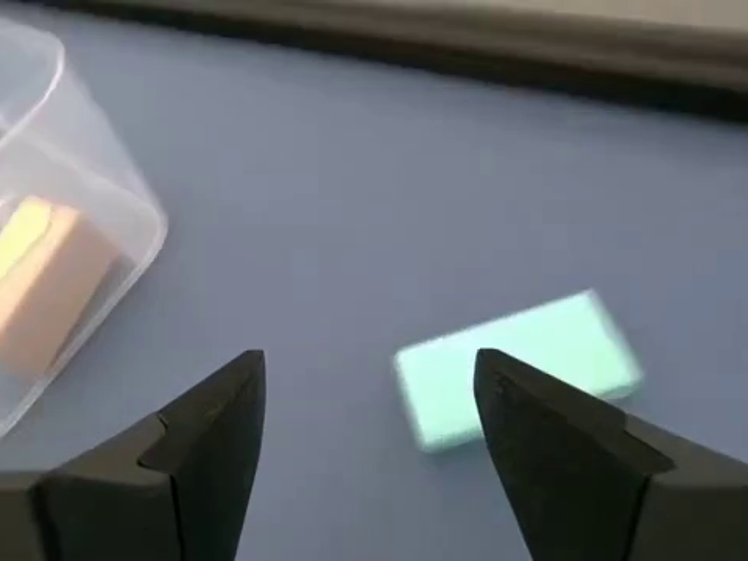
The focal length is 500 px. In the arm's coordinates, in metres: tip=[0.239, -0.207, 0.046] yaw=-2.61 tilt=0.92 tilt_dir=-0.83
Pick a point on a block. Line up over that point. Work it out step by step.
Block: pixel (8, 318)
Going straight down, the gripper lands at: (398, 424)
Error right in the picture: about -0.124 m
Error up in the picture: about 0.034 m
Picture right, in the arm's axes = (cos(yaw), sin(yaw)) = (cos(-2.61), sin(-2.61)) = (-0.862, -0.507)
Picture up, in the arm's axes = (-sin(yaw), cos(yaw)) = (0.507, -0.862)
Move = error right * picture right + error up * picture up = -0.124 * (-0.862, -0.507) + 0.034 * (0.507, -0.862) = (0.124, 0.034) m
Target = tip + move = (0.239, -0.207) + (0.124, 0.034) = (0.363, -0.173) m
Length of the move = sqrt(0.124^2 + 0.034^2) = 0.129 m
Already lined up (within 0.02 m)? 0.129 >= 0.02, so no
